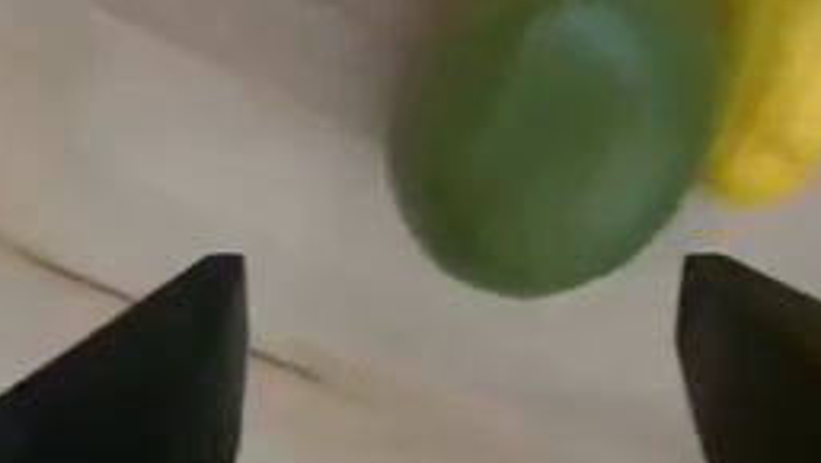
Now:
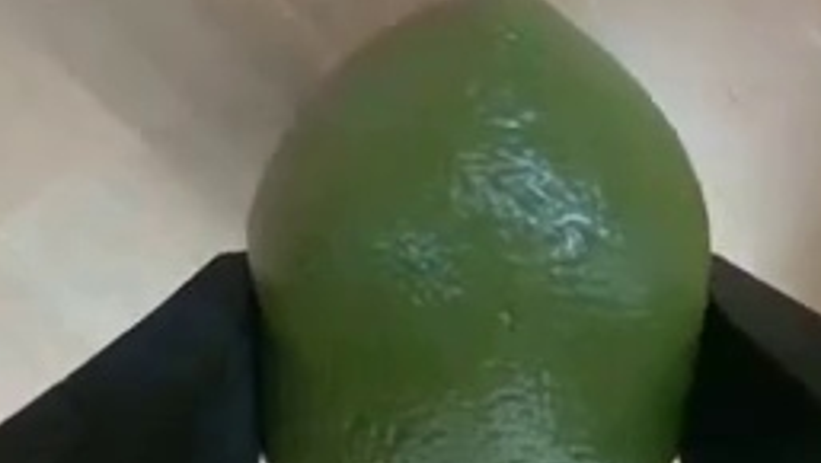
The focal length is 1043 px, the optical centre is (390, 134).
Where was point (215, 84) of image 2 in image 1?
out of view
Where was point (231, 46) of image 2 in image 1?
out of view
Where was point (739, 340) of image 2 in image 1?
on the gripper
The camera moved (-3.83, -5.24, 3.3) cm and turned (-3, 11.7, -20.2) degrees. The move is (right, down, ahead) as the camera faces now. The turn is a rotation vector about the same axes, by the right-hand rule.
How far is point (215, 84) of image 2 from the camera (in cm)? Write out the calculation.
In image 1: out of view, so can't triangulate
Depth ≈ 13.1 cm
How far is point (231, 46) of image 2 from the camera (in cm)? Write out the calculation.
In image 1: out of view, so can't triangulate
Depth ≈ 12.9 cm
